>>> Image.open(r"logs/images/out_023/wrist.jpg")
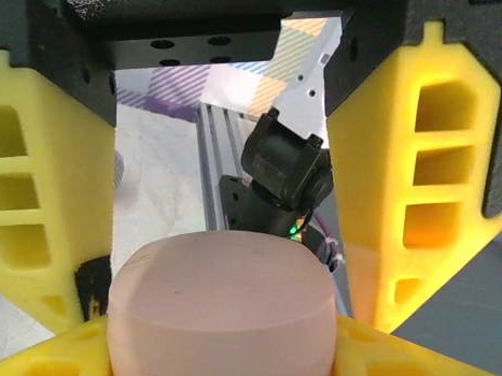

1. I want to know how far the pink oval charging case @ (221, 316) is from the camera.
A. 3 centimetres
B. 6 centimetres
B. 6 centimetres
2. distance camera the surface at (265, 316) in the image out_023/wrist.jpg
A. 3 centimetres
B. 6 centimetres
B. 6 centimetres
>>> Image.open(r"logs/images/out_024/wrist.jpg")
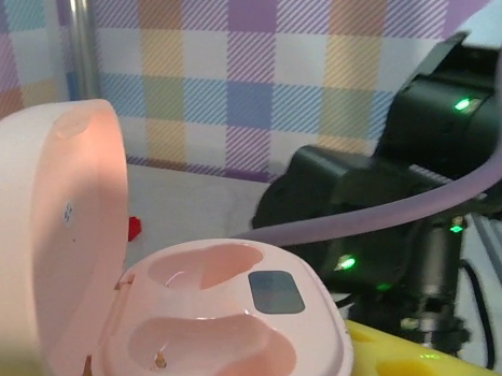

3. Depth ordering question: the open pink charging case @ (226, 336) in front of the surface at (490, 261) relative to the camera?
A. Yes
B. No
A. Yes
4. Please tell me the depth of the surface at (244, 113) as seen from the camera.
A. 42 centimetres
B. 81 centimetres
B. 81 centimetres
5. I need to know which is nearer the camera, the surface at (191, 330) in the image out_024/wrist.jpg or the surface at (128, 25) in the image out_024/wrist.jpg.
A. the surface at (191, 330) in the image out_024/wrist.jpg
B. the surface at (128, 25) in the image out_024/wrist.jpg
A. the surface at (191, 330) in the image out_024/wrist.jpg
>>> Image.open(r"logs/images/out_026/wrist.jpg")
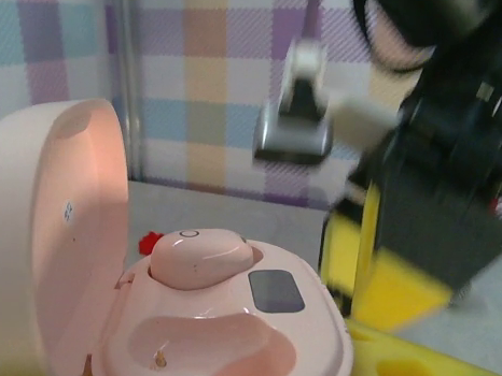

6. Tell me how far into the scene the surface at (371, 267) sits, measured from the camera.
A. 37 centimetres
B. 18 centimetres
B. 18 centimetres
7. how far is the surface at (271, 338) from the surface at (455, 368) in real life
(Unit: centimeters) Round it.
3 centimetres
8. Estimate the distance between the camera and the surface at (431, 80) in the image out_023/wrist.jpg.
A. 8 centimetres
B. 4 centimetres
A. 8 centimetres
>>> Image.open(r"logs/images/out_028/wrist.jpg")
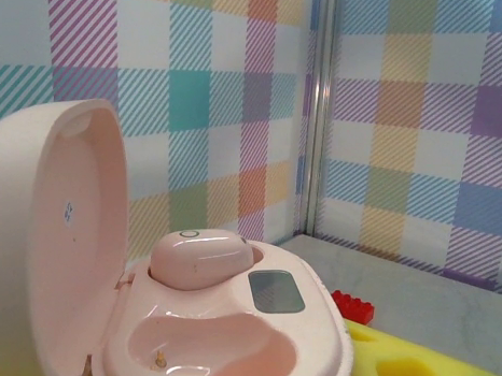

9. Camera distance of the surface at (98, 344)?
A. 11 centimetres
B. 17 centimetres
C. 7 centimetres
C. 7 centimetres
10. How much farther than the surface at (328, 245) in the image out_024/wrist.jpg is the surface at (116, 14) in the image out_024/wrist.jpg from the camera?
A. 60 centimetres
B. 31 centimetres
A. 60 centimetres
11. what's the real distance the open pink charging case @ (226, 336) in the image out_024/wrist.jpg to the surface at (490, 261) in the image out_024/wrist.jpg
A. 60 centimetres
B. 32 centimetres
A. 60 centimetres
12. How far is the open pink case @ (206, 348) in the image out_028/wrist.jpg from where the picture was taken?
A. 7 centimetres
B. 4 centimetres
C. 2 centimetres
A. 7 centimetres
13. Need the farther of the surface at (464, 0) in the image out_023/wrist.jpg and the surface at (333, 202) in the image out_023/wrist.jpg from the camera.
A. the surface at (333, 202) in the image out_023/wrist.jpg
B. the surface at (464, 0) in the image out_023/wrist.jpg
A. the surface at (333, 202) in the image out_023/wrist.jpg
